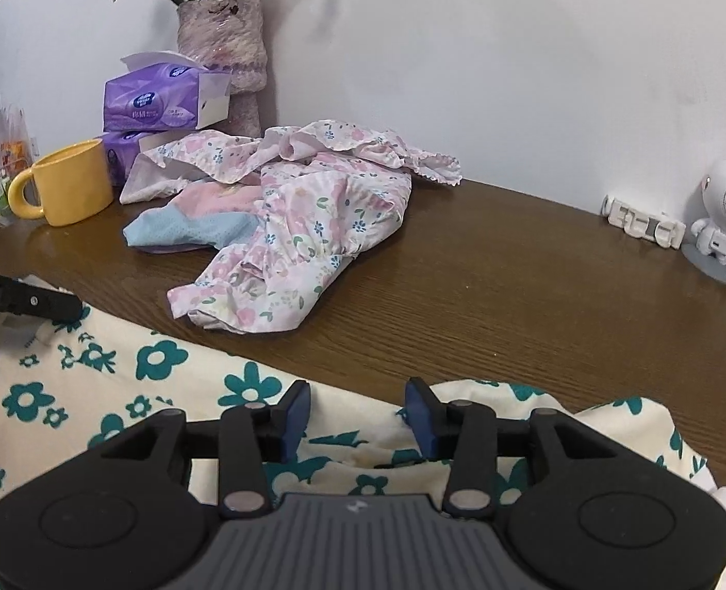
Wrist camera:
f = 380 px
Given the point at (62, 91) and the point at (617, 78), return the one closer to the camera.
The point at (617, 78)
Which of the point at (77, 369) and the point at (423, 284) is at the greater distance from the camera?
The point at (423, 284)
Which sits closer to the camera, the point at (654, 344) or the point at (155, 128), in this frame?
The point at (654, 344)
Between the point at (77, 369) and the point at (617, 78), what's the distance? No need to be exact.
555 mm
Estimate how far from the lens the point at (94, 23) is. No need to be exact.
606 mm
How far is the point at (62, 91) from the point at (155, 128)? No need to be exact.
921 mm
